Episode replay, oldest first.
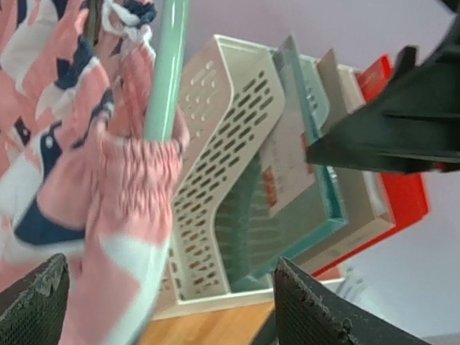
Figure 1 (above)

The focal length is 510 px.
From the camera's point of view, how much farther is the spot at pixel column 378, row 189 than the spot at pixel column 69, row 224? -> 36 cm
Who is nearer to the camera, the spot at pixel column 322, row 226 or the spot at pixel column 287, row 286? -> the spot at pixel column 287, row 286
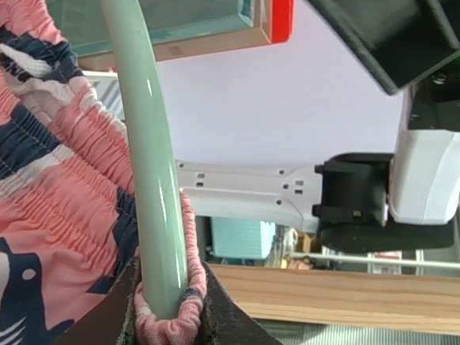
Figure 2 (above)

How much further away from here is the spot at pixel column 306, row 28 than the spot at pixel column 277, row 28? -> 22 cm
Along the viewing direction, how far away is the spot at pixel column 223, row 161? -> 97 cm
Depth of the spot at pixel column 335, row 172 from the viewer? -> 55 cm
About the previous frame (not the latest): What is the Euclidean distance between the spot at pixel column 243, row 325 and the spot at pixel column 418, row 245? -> 33 cm
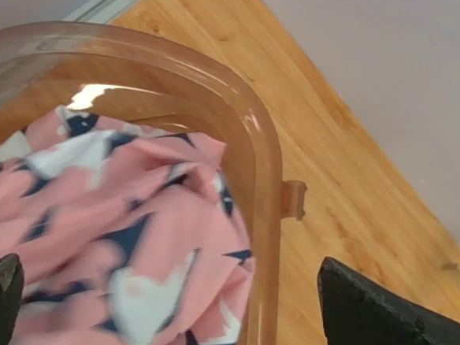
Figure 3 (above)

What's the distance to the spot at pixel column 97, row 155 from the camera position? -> 40 cm
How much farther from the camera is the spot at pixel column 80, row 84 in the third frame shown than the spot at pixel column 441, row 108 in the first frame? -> 18 cm
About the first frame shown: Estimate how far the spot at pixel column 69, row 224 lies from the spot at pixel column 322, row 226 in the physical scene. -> 34 cm
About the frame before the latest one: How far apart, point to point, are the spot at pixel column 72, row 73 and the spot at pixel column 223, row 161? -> 78 cm
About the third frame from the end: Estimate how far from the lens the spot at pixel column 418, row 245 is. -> 89 cm
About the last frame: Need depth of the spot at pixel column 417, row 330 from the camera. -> 9 cm
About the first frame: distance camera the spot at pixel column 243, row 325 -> 78 cm
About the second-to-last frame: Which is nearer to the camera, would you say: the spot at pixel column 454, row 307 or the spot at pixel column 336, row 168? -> the spot at pixel column 454, row 307
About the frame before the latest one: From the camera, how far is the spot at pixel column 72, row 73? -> 19 cm
